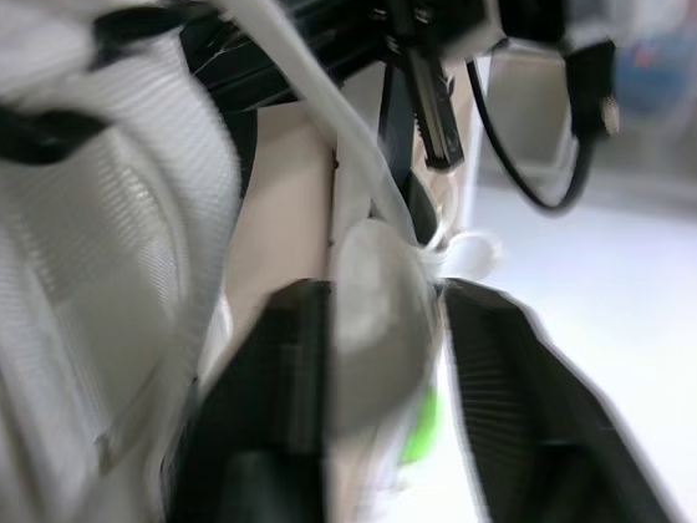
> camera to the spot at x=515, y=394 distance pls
Somewhere near 6.7 cm.
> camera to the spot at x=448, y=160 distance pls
Somewhere near 16.6 cm.
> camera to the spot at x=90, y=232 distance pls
Somewhere near 8.1 cm.
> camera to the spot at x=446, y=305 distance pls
Somewhere near 9.4 cm.
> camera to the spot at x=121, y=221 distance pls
Somewhere near 8.6 cm.
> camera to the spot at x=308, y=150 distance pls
Somewhere near 24.5 cm.
